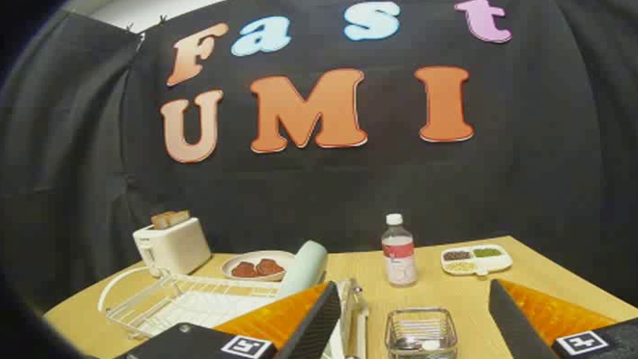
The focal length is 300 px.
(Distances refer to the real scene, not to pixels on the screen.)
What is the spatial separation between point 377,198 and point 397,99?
1.046 feet

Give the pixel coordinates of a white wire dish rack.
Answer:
[180, 299]

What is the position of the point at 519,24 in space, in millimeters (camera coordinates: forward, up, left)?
(649, 581, -578)

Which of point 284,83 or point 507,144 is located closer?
point 507,144

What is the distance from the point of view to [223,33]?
896mm

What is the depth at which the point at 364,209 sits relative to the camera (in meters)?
0.814

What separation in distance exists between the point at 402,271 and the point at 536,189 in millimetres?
497

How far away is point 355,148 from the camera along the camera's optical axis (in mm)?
807

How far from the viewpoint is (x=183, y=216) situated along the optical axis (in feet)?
2.564

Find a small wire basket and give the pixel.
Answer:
[422, 342]

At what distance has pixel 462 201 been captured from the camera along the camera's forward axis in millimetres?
744

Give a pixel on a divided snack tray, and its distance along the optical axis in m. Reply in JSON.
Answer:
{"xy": [476, 260], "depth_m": 0.569}

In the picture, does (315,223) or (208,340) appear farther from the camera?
(315,223)

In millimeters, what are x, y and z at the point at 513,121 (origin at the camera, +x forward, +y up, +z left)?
(688, 194, -531)

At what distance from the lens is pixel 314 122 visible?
82.9cm

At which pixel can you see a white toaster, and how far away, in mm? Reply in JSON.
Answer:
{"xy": [171, 244], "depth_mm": 668}

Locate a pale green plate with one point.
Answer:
[303,267]

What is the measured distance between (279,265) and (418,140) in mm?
526

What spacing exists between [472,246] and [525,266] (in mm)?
170

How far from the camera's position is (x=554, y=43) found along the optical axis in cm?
60.3

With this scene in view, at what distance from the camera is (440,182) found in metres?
0.756

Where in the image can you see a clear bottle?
(399, 251)
